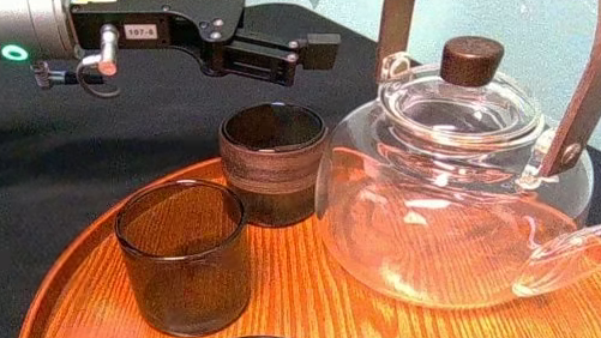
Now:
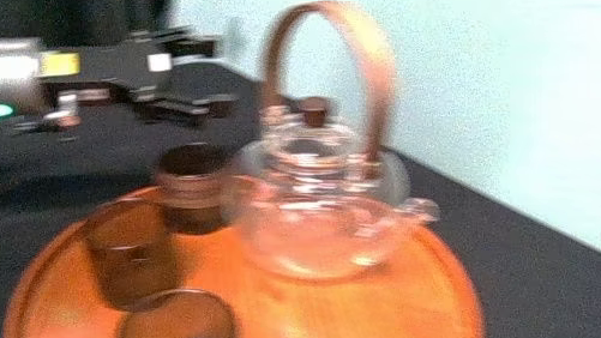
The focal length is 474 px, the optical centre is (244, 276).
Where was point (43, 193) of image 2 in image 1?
[81, 161]
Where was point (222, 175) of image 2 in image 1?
[314, 150]
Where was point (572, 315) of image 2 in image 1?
out of view
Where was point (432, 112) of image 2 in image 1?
hidden
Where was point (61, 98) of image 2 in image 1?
[103, 36]
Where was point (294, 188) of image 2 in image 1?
[421, 176]
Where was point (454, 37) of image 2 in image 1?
out of view
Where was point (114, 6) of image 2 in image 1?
out of view
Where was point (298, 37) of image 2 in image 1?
out of view
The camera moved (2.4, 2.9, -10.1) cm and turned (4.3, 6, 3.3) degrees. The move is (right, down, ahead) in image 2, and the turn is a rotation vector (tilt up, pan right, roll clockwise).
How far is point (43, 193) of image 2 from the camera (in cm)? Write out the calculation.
Same point in image 1: (81, 161)
Lens distortion: small
With the camera's turn undone = (81, 161) rotated by (-4.3, -6, -3.3) degrees = (21, 205)
Shift in x = 21 - 43 = -22 px
Pixels from centre = 21 - 244 = -223 px
Depth = (focal length * move right - pixels from centre * move ahead) / shift = (474 * 2.4 - (-223) * (-10.1)) / (-22) = (1137.6 - 2252.3) / (-22) = -1114.7 / (-22) = 50.7 cm
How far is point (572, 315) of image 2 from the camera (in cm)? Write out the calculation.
Same point in image 1: out of view, so can't triangulate
Depth by eye: about 32.9 cm
